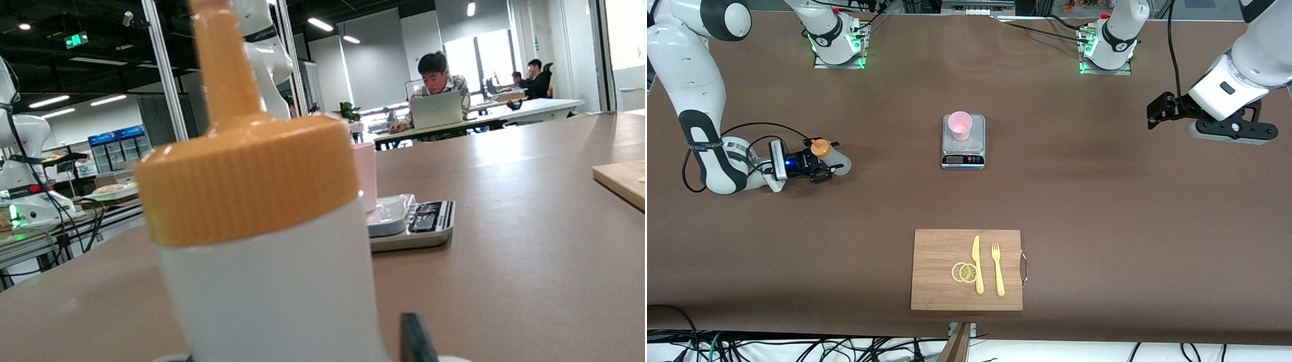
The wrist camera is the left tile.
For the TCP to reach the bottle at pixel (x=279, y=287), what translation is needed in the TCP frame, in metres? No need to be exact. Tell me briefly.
Roughly 0.01m to the left, 0.04m up and 0.07m back.

